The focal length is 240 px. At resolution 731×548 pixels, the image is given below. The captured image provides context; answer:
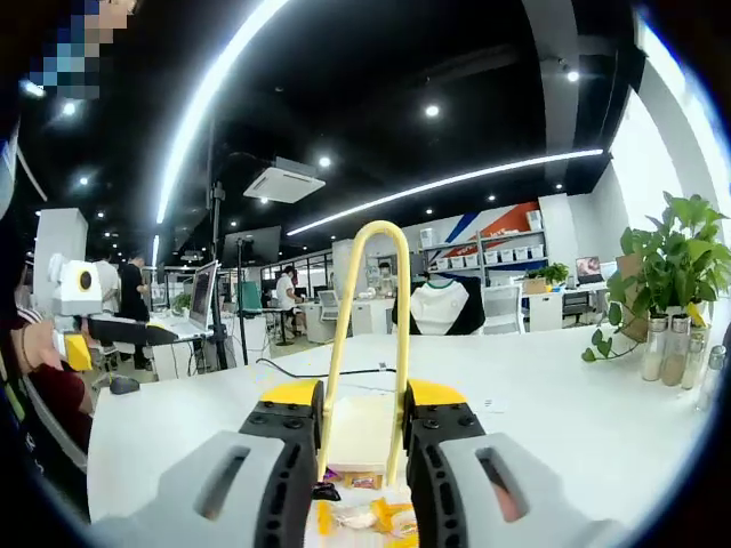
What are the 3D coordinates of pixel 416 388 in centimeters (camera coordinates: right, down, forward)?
(2.2, 4.9, 9.1)

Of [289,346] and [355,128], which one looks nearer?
[355,128]

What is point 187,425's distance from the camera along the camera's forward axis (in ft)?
0.92

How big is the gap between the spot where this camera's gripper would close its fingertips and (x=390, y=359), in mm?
640

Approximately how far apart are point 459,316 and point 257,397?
878 mm

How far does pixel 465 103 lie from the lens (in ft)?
6.59

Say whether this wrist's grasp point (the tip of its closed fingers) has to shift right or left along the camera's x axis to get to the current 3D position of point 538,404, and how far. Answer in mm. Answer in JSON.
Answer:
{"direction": "right", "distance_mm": 291}

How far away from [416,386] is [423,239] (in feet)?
17.34

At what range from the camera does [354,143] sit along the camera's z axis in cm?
281.8

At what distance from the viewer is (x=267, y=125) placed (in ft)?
7.35

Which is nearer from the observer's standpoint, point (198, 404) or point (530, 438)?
point (530, 438)

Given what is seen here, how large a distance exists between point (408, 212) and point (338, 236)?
5.987 ft

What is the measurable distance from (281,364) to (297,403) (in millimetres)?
725

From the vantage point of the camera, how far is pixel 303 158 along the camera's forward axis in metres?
3.02

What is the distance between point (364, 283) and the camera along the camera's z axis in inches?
236.59

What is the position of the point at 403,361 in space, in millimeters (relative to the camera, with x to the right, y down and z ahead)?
(17, 37, 93)

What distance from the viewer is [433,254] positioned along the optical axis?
518.1 cm

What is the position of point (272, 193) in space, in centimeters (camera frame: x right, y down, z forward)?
(-134.6, -117.4, 325.9)

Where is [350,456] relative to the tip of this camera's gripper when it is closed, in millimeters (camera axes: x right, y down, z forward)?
(-28, 188, 122)

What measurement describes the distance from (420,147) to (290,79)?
196.8 centimetres

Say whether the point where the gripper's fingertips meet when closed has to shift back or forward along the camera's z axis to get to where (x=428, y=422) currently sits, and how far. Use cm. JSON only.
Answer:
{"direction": "back", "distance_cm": 6.1}

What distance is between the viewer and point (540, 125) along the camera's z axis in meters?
2.03

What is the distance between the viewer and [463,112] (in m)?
2.17

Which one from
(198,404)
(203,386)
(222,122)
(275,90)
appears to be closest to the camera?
(198,404)

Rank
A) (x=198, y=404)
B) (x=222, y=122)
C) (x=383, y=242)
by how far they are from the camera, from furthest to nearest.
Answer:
1. (x=383, y=242)
2. (x=222, y=122)
3. (x=198, y=404)

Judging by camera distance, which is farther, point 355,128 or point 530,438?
point 355,128

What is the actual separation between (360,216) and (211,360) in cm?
413.5
